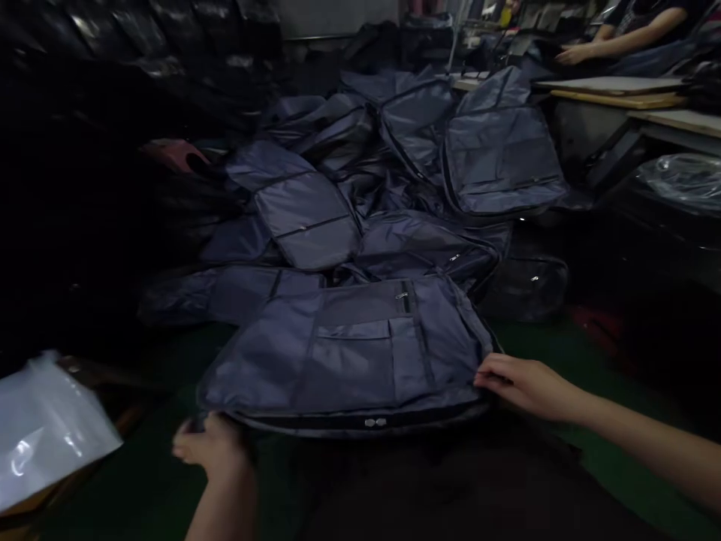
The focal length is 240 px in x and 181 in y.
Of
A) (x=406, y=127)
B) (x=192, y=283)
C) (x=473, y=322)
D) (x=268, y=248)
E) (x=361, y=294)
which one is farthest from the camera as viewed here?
(x=192, y=283)

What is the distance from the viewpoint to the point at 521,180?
0.71m

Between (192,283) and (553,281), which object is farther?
(192,283)

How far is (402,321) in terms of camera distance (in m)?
0.43

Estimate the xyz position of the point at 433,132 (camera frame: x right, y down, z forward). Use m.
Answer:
(0.277, -0.687, 0.875)

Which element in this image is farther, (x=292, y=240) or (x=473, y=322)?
(x=292, y=240)

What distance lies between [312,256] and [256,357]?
2.093ft

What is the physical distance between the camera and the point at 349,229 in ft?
3.12

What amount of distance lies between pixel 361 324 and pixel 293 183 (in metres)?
0.80

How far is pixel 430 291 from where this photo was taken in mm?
476

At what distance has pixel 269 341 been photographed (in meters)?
0.46

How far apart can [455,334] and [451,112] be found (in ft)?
3.31

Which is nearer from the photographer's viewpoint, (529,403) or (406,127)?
(529,403)

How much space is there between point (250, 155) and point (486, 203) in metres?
1.00

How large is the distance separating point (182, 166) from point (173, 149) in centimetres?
15.3

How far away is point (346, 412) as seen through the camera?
1.042ft

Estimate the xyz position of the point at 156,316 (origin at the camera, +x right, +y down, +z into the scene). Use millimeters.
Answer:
(-803, 243, 1039)

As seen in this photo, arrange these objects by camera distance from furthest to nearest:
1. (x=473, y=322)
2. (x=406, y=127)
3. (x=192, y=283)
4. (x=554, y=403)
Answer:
(x=192, y=283)
(x=406, y=127)
(x=473, y=322)
(x=554, y=403)

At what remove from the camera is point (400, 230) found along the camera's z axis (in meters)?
0.82

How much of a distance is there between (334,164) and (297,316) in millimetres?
973

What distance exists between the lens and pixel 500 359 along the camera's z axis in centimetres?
28.6

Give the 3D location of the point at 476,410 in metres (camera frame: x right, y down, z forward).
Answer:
(0.152, 0.245, 0.292)

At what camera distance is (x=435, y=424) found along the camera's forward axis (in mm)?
286
